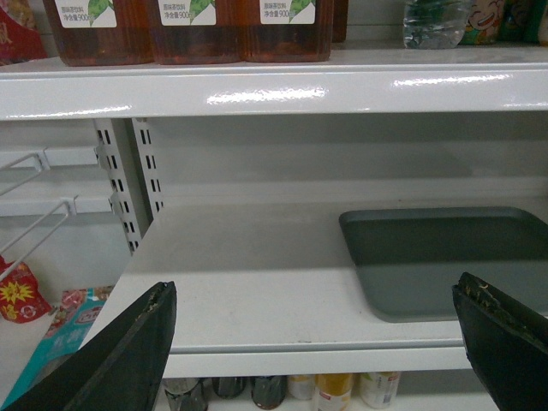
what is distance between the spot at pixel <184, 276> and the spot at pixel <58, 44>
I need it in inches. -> I get 12.7 in.
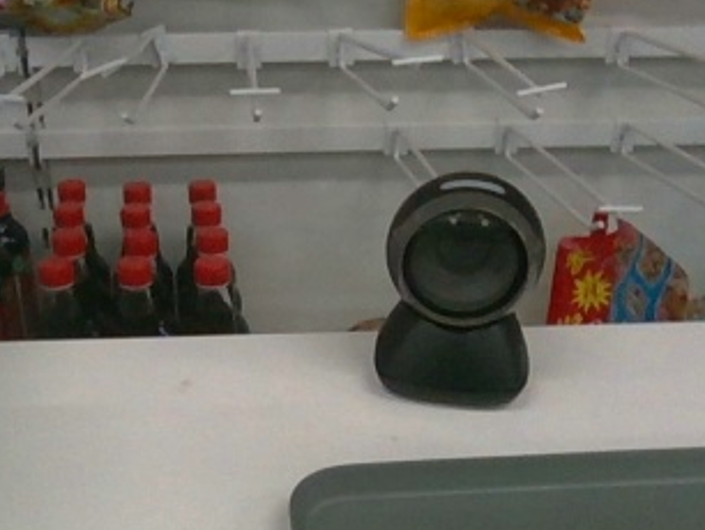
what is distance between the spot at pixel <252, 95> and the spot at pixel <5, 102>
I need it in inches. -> I get 10.0 in.
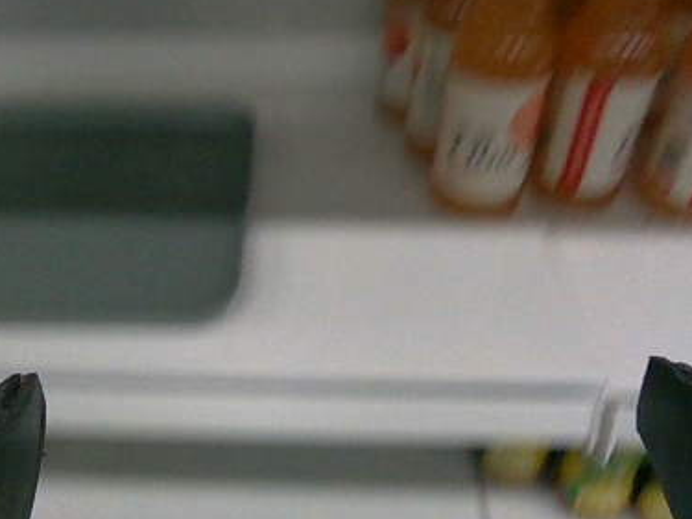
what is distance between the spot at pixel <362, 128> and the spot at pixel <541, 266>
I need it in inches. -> I get 7.5 in.
